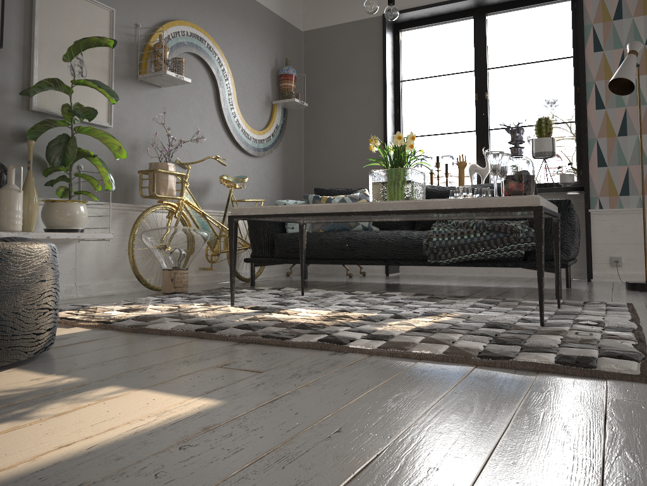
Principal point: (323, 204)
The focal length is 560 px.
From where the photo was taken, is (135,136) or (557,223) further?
(135,136)

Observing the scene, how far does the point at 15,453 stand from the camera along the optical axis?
895 millimetres

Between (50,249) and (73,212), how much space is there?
1.56 metres

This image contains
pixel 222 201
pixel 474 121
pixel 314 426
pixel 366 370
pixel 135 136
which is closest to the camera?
pixel 314 426

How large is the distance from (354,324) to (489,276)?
137 inches

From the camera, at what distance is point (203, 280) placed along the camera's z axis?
4.48 metres

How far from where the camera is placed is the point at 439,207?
7.47 ft

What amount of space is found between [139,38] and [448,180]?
34.0 m

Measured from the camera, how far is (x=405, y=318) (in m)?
2.31

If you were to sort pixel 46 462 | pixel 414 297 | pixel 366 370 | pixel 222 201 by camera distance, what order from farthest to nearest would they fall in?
pixel 222 201 > pixel 414 297 > pixel 366 370 > pixel 46 462

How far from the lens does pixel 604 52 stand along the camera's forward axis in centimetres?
470

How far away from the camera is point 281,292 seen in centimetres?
351

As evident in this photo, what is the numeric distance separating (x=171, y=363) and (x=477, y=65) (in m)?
4.65

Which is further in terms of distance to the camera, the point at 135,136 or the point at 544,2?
the point at 544,2

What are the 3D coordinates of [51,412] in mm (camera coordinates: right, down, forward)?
(-539, 412, 1107)

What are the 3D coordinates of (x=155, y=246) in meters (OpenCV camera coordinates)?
(-1.04, 0.26, 3.48)

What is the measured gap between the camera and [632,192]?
455cm

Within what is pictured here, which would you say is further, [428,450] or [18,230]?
[18,230]

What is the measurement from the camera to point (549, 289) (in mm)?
3874

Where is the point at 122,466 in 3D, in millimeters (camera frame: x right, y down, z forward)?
(-303, 394, 841)

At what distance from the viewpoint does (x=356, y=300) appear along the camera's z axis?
3.05 metres

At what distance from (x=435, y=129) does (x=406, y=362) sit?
1449 inches

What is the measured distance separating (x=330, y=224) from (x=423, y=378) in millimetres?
2799
